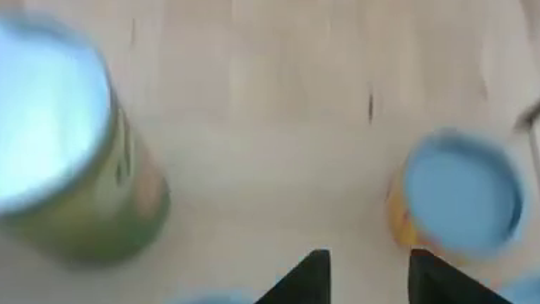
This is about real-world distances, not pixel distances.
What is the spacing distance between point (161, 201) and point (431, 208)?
0.428 feet

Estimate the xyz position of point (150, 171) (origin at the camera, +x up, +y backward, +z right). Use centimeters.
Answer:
(-0.9, -20.6, -5.1)

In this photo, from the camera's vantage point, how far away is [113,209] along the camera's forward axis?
179mm

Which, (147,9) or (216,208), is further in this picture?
(147,9)

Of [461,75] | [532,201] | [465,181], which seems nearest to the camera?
[465,181]

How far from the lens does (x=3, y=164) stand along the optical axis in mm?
145

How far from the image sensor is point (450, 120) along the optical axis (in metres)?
0.32

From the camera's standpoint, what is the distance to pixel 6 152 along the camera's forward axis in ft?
0.48

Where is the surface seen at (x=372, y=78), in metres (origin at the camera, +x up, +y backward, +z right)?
(0.053, -0.327, 0.074)

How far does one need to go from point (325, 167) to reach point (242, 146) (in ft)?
0.15

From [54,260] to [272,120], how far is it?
5.99 inches

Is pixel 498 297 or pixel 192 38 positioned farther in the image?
pixel 192 38

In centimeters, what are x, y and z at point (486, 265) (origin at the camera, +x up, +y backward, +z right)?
(-6.1, -23.0, 11.6)

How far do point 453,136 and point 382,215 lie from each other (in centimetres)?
5.5

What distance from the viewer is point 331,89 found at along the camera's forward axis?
323 millimetres

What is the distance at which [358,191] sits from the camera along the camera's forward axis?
24.6cm

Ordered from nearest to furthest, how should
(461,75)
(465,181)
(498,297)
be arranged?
(498,297) → (465,181) → (461,75)

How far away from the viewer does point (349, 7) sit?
352 mm

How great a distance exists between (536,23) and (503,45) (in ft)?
0.14

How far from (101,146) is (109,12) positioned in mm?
221

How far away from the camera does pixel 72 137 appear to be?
148 millimetres

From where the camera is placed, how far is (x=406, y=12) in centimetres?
35.3

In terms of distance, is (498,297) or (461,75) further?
(461,75)
